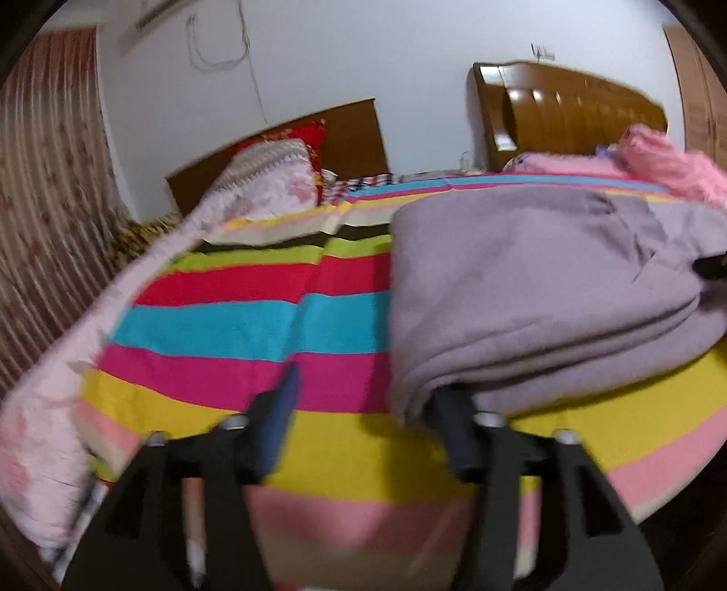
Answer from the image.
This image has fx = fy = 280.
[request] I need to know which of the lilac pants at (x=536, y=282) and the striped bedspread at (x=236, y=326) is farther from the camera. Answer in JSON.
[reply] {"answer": "striped bedspread"}
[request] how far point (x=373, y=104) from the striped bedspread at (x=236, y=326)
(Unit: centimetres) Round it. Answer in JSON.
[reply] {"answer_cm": 151}
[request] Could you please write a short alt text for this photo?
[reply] A gripper reaches toward a folded greyish-purple cloth on a bed with a colourful striped cover.
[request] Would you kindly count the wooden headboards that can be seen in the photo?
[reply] There are two wooden headboards.
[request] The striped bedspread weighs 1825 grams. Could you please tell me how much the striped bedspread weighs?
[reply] 1825 grams
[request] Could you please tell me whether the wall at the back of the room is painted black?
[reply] No, it is pale.
